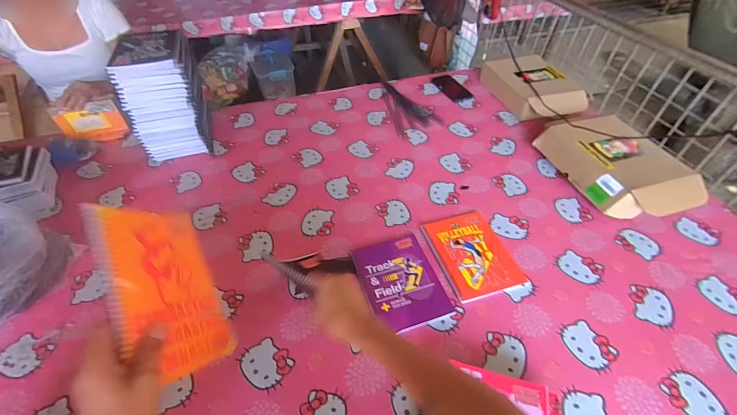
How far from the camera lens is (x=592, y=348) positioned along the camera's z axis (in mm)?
610

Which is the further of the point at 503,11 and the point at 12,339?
the point at 503,11

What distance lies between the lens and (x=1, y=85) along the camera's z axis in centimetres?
187.0

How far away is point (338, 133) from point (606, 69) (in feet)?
2.98

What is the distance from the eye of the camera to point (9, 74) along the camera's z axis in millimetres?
1895

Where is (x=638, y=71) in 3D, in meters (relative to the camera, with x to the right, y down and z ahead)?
(0.807, -0.407, 1.027)

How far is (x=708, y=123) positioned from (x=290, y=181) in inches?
43.69

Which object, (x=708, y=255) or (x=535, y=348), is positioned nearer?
(x=535, y=348)

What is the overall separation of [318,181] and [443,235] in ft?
1.17

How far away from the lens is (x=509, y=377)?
0.55 metres

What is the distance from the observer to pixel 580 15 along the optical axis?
1194 mm

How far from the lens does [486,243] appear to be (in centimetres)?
76.3

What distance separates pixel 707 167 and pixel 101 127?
1.75 m

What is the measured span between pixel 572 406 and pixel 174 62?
107.3 centimetres

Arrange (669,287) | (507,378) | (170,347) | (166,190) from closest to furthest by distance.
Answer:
1. (170,347)
2. (507,378)
3. (669,287)
4. (166,190)

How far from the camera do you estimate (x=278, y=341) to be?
2.024 feet

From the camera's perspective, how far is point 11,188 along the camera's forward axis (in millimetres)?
773

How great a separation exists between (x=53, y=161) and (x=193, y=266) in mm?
813

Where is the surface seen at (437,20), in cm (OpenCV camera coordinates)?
(37.9, -102.4, 188.5)

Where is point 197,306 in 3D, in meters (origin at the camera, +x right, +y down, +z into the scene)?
(-0.217, 0.125, 0.435)

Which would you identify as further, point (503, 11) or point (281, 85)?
point (281, 85)

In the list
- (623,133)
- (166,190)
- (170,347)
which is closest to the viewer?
(170,347)

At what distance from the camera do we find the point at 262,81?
2.27m
